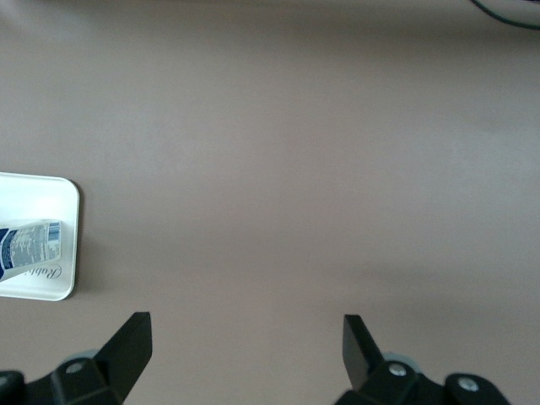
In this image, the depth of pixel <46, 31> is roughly 22.4 inches.
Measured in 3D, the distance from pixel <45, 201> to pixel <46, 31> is 11.7 inches.
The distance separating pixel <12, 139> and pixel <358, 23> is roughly 25.3 inches.
